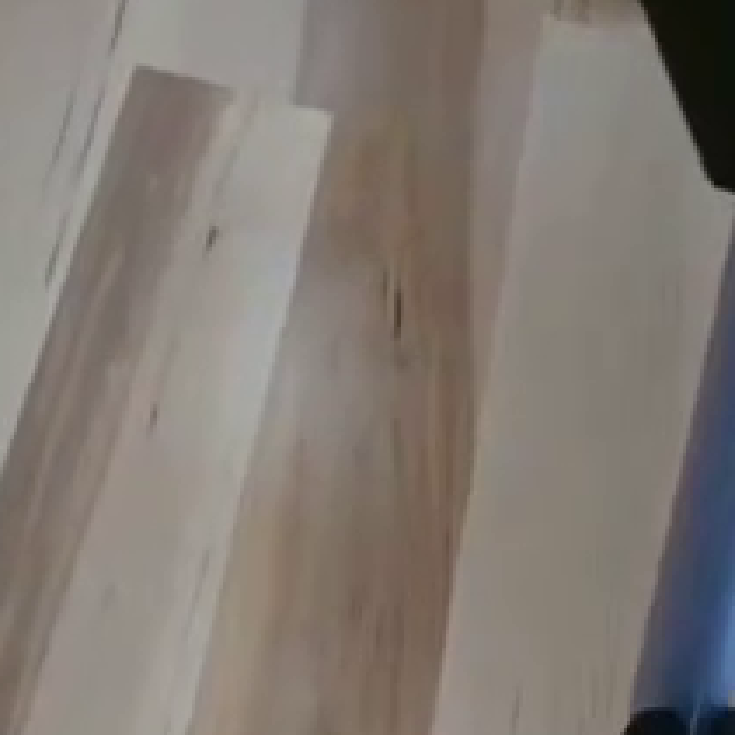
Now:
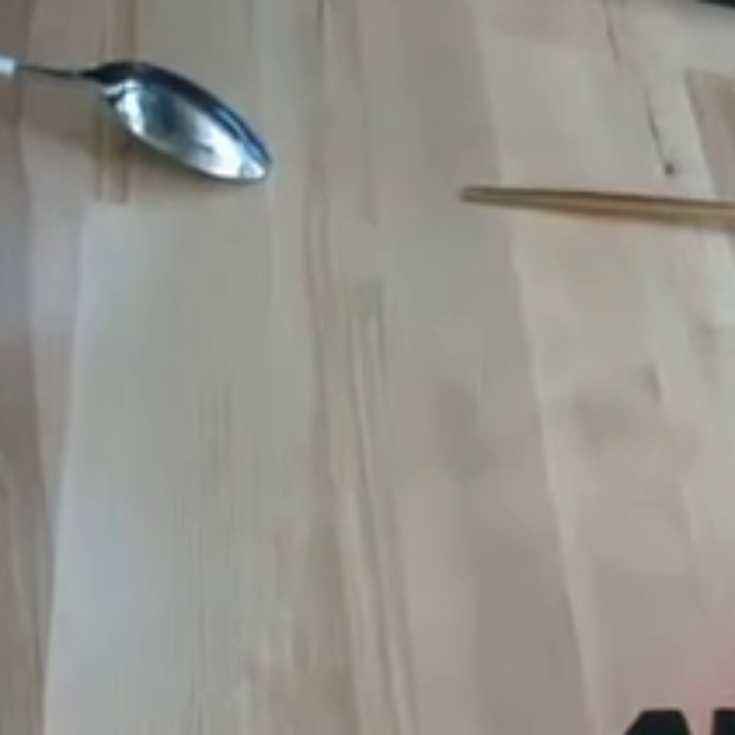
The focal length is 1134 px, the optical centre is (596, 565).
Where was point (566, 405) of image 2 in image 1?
out of view
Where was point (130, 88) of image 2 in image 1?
out of view
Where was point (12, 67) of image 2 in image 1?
out of view
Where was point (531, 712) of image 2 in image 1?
out of view
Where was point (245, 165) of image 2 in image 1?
out of view
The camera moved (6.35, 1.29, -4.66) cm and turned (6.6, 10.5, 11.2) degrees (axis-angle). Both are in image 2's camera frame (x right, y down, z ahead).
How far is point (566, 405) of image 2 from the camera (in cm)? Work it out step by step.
In image 1: out of view, so can't triangulate
Depth ≈ 36.1 cm
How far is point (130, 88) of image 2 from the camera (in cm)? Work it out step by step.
In image 1: out of view, so can't triangulate
Depth ≈ 34.8 cm
